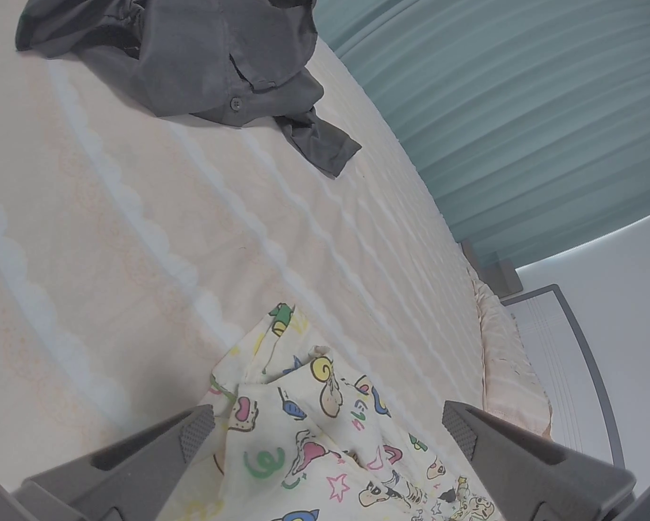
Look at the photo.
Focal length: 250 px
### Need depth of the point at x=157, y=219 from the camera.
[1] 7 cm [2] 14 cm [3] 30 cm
2

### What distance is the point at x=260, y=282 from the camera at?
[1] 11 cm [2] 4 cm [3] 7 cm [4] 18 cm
4

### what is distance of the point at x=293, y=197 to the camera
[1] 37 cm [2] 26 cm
2

